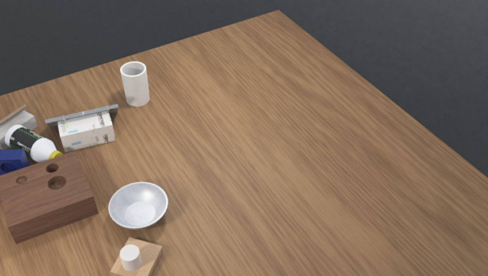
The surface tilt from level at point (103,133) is 90°.
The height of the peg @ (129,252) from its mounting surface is 0.03m.
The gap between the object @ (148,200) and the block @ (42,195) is 0.03m.
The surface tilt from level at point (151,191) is 56°.
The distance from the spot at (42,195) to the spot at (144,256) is 0.25m.
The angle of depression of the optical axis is 44°.
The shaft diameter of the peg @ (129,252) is 0.04m.
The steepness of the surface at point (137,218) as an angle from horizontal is 0°.
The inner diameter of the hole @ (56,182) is 0.04m.
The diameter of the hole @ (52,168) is 0.03m.
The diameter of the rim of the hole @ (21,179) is 0.02m.
